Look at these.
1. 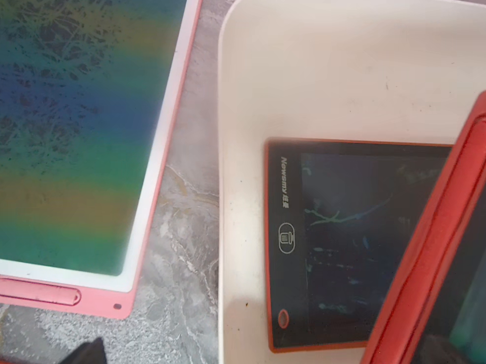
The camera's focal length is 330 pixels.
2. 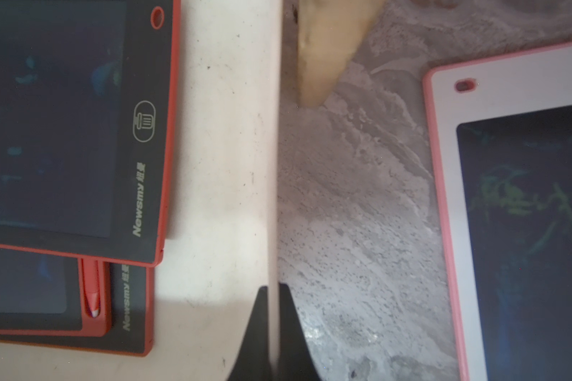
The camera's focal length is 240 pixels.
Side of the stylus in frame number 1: right.
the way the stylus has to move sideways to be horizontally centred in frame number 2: right.
